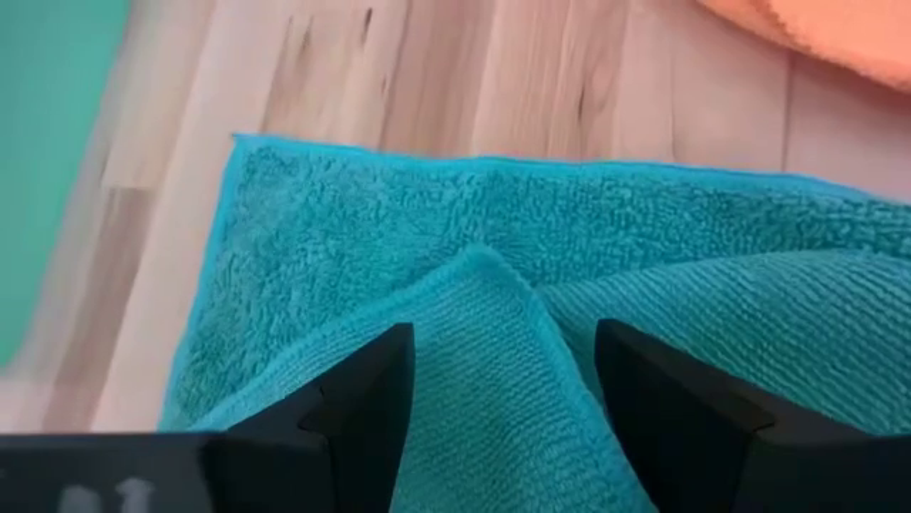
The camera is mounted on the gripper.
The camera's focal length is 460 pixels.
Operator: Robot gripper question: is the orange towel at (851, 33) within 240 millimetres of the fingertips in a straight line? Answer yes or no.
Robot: yes
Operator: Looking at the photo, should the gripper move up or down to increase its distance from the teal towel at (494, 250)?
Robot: down
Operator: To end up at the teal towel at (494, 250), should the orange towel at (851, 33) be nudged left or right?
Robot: left
